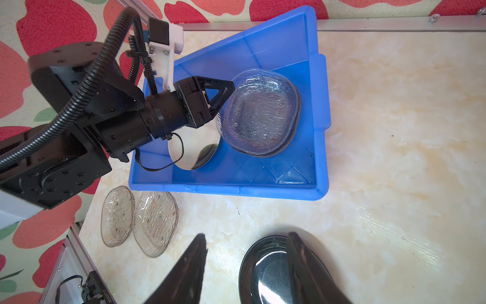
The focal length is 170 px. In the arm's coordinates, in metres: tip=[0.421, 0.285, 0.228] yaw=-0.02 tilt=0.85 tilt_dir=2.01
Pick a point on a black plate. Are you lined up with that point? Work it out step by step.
Black plate: pixel (271, 273)
Going straight down, the gripper lands at: (301, 211)
Offset right in the image ≈ -0.056 m
Offset up in the image ≈ -0.091 m
Image right, in the arm's axes = (cos(yaw), sin(yaw)) = (cos(-0.02), sin(-0.02)) = (1.000, -0.020)
Image up, in the arm's axes = (-sin(yaw), cos(yaw)) = (0.020, 1.000)
Move = offset right × image right + offset up × image up = -0.056 × (1.000, -0.020) + (-0.091) × (0.020, 1.000) = (-0.058, -0.090) m
Goal = tip + move = (0.421, 0.285) + (-0.058, -0.090) = (0.363, 0.195) m
Length of the move = √((-0.058)² + (-0.090)²) = 0.107 m
Lined up (within 0.02 m)? 0.107 ≥ 0.02, so no
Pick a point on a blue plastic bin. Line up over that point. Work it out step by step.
Blue plastic bin: pixel (237, 188)
Going straight down, the gripper lands at: (301, 211)
Offset right in the image ≈ -0.067 m
Offset up in the image ≈ 0.033 m
Image right, in the arm's axes = (cos(yaw), sin(yaw)) = (cos(-0.02), sin(-0.02)) = (1.000, -0.020)
Image up, in the arm's axes = (-sin(yaw), cos(yaw)) = (0.020, 1.000)
Move = offset right × image right + offset up × image up = -0.067 × (1.000, -0.020) + 0.033 × (0.020, 1.000) = (-0.066, 0.034) m
Goal = tip + move = (0.421, 0.285) + (-0.066, 0.034) = (0.355, 0.319) m
Length of the move = √((-0.066)² + 0.034²) = 0.074 m
Lined up to begin with (within 0.02 m)? 0.074 ≥ 0.02, so no
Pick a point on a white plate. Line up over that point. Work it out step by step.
White plate: pixel (200, 142)
Going straight down, the gripper lands at: (301, 211)
Offset right in the image ≈ -0.210 m
Offset up in the image ≈ 0.135 m
Image right, in the arm's axes = (cos(yaw), sin(yaw)) = (cos(-0.02), sin(-0.02)) = (1.000, -0.020)
Image up, in the arm's axes = (-sin(yaw), cos(yaw)) = (0.020, 1.000)
Move = offset right × image right + offset up × image up = -0.210 × (1.000, -0.020) + 0.135 × (0.020, 1.000) = (-0.207, 0.139) m
Goal = tip + move = (0.421, 0.285) + (-0.207, 0.139) = (0.214, 0.424) m
Length of the move = √((-0.207)² + 0.139²) = 0.249 m
Lined up to begin with (within 0.02 m)? 0.249 ≥ 0.02, so no
